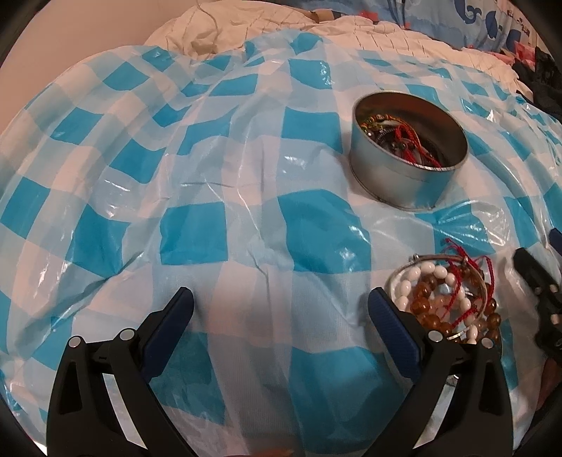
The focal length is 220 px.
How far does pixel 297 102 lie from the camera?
19.5 cm

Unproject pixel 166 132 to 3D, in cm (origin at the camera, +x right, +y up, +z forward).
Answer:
(-15.5, 13.1, 24.4)

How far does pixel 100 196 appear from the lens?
15.2 centimetres

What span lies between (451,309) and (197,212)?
7.25 inches

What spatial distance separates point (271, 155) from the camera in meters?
0.15

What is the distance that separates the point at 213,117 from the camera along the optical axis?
18.8 cm

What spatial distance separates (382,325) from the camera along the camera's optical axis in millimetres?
86

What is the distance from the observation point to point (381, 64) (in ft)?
1.08

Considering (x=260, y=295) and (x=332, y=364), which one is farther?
(x=260, y=295)

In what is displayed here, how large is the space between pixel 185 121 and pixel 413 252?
241 mm

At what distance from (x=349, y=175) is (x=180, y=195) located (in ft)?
0.43

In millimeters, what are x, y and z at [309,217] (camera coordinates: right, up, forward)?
(19, 7, 135)

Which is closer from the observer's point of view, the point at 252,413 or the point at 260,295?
the point at 252,413

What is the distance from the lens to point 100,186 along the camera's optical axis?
0.15 m

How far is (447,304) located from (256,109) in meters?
0.21

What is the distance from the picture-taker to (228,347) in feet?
0.34

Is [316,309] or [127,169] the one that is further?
[127,169]

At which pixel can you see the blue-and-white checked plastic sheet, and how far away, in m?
(218, 197), 0.156 m

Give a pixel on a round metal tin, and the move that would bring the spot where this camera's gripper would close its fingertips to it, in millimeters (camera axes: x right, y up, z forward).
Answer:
(404, 175), offset (81, 69, -9)
